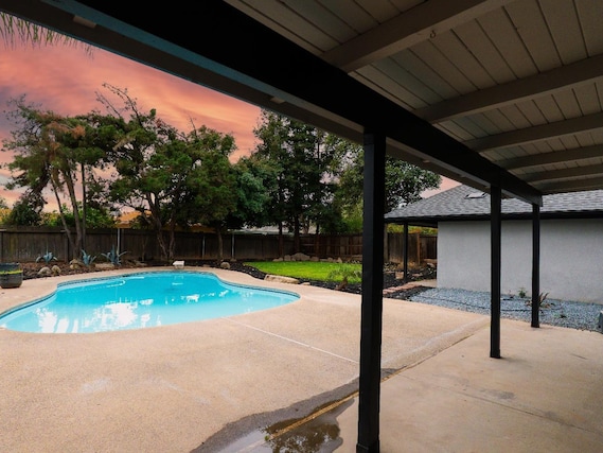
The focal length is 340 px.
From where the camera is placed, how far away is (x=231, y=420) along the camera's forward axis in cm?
271

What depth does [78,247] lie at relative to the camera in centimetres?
1377

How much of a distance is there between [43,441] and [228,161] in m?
14.5

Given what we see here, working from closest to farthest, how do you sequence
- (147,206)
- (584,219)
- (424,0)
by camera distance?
(424,0) < (584,219) < (147,206)

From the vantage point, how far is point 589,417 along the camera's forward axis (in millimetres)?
2869

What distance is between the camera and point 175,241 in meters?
16.9

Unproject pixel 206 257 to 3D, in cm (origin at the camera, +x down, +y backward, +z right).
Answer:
(164, -1811, -511)

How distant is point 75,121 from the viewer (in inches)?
507

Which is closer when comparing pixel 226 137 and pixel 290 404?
pixel 290 404

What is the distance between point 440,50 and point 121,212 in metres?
15.9

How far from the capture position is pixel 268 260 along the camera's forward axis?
66.2 feet

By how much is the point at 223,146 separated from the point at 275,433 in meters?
15.1

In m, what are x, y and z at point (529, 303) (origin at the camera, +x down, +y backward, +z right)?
(1.77, -7.87, 5.20)

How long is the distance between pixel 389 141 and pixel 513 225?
8.43 meters

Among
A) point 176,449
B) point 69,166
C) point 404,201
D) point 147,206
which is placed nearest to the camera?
point 176,449

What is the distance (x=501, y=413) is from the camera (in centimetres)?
291

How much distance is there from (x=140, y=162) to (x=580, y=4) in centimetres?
1501

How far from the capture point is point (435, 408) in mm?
2956

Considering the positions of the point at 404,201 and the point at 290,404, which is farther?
the point at 404,201

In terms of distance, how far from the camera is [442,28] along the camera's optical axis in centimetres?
154

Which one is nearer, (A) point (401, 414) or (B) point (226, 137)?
(A) point (401, 414)

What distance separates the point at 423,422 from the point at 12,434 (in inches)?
122

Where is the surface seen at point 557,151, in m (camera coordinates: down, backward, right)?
(-0.83, -3.79, 2.81)
